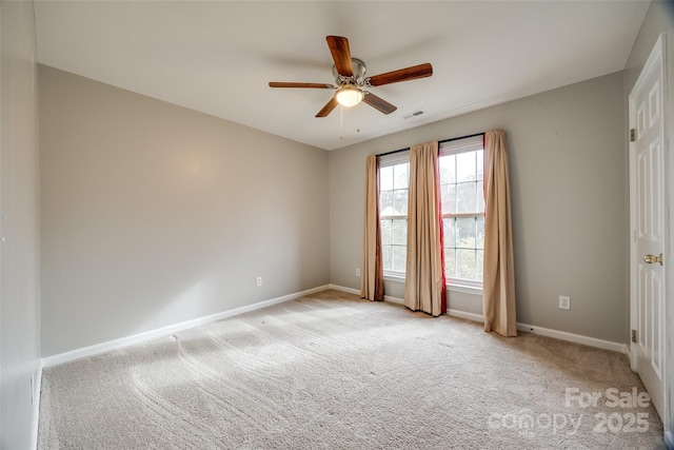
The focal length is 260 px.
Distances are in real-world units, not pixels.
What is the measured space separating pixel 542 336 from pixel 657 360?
3.57 ft

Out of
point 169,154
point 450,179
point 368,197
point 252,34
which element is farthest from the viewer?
point 368,197

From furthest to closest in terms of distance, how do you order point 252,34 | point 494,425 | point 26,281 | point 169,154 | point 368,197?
point 368,197 → point 169,154 → point 252,34 → point 494,425 → point 26,281

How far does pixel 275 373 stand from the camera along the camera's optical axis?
6.73 ft

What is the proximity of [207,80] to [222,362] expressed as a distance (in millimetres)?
2542

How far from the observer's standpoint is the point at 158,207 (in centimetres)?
274

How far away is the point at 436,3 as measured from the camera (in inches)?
63.9

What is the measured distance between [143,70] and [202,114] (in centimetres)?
83

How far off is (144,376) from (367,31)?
10.1 ft

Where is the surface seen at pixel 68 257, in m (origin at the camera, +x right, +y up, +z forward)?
(-2.29, -0.28, 2.22)

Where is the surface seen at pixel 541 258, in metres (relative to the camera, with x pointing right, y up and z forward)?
(2.11, -0.35, 2.67)

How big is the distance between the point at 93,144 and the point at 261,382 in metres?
2.56

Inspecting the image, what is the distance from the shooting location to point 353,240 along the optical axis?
433 centimetres

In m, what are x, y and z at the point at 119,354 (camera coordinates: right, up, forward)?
(-1.96, -1.16, 2.33)

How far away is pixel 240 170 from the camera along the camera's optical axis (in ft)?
11.3

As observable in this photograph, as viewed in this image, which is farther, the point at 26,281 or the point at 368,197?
the point at 368,197

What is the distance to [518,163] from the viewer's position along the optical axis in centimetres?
279

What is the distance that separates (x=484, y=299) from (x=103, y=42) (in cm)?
408

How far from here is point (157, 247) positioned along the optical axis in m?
2.74

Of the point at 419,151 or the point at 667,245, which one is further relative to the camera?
the point at 419,151

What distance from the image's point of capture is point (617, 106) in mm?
2297

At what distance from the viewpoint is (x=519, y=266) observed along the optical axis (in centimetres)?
279

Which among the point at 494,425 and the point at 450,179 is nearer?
the point at 494,425
